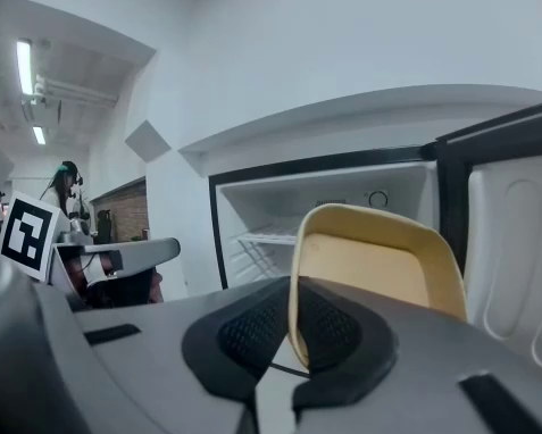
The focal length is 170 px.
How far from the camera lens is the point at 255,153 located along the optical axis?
77.9 centimetres

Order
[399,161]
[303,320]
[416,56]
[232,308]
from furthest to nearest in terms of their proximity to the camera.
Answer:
[416,56] > [399,161] > [303,320] > [232,308]

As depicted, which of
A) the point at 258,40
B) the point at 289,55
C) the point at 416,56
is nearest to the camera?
the point at 416,56

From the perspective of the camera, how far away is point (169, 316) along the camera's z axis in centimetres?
6.7

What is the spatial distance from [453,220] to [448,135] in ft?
0.297

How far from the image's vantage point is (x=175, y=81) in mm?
776

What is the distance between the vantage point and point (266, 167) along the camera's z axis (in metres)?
0.279

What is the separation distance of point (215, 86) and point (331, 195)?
0.729 metres

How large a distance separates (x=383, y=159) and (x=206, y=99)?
84.6 centimetres

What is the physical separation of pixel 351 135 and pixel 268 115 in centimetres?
31.8

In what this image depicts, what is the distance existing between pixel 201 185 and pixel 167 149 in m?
0.285

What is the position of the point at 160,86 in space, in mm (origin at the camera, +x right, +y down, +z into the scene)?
(-640, -684, 725)

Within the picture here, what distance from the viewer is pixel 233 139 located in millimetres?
769

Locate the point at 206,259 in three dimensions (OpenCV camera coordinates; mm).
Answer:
(-398, 263, 1042)

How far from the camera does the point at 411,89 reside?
31.0 cm

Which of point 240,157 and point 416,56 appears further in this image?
point 240,157

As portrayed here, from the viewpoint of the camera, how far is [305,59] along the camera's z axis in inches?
17.18

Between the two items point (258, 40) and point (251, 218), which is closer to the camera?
point (251, 218)

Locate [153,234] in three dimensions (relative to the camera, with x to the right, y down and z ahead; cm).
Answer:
(-78.9, 13.2, 108.0)

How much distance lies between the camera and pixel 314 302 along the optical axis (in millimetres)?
96

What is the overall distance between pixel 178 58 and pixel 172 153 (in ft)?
2.039

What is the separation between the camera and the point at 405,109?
422 millimetres

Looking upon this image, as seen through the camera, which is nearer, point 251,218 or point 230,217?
point 230,217
